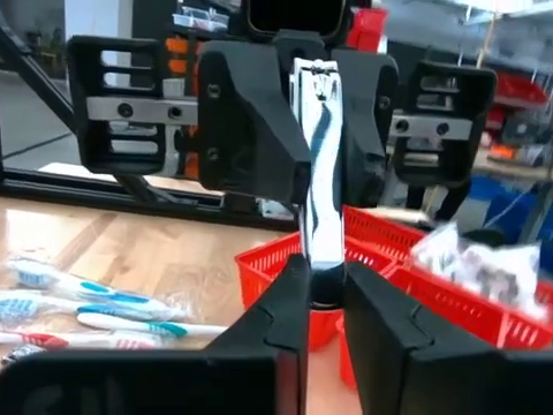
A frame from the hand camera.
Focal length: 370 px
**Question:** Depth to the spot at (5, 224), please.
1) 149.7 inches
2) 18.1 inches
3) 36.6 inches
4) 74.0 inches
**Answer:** 2

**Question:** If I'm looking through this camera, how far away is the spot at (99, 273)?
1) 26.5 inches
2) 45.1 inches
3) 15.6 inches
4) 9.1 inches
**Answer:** 3

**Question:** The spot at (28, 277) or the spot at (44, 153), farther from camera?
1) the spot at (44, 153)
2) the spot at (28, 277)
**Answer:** 1

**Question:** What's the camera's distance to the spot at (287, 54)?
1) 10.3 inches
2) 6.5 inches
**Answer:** 2

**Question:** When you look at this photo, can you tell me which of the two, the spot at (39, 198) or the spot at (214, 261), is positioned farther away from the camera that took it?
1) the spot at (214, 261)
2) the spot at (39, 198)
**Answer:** 2

